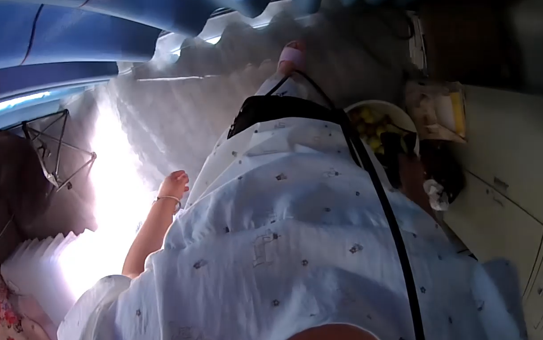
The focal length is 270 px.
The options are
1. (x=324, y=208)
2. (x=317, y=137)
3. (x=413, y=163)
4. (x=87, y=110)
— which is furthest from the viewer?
(x=87, y=110)

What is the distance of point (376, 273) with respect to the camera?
0.626ft

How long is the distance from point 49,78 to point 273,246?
3.609ft

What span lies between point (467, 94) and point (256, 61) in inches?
40.64

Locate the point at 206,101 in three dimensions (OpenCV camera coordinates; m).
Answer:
(-0.335, -0.353, 1.345)

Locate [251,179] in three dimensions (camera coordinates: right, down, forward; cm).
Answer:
(-1.9, 0.9, 25.5)

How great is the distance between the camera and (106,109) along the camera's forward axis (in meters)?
1.381

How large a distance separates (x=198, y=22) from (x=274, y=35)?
1.323ft

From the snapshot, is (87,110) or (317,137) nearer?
(317,137)

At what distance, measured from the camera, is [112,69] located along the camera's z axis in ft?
3.681

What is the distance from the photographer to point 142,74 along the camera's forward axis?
1324mm

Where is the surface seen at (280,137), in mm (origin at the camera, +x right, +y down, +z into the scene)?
(11, -40, 339)

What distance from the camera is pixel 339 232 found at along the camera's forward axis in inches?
8.39

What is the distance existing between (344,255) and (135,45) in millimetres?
1139

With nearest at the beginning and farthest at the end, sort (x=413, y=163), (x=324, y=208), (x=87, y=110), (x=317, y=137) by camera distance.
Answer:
1. (x=324, y=208)
2. (x=317, y=137)
3. (x=413, y=163)
4. (x=87, y=110)

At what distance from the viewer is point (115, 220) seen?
155.0 centimetres

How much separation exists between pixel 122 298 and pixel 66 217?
79.98 inches

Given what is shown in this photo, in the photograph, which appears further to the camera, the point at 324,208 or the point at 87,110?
the point at 87,110

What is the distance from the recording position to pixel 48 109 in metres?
1.180

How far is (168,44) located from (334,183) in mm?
1374

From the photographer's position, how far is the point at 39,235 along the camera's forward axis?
5.421ft

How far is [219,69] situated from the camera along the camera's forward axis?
1.284 m
